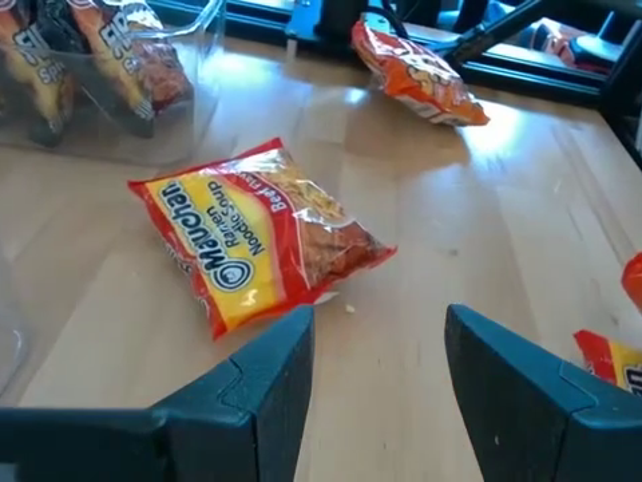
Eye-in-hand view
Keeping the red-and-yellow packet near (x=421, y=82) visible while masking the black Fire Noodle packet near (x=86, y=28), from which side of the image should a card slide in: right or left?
left
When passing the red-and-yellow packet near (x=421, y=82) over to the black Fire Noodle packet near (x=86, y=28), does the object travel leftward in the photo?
yes
